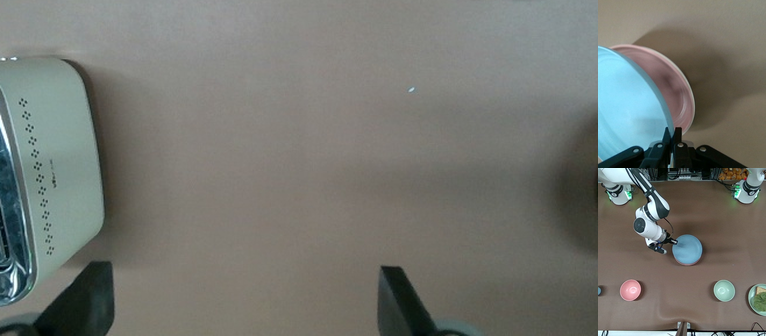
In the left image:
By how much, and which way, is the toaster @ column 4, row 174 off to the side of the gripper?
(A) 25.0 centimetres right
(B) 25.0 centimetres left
B

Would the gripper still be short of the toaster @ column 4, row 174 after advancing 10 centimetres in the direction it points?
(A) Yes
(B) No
A

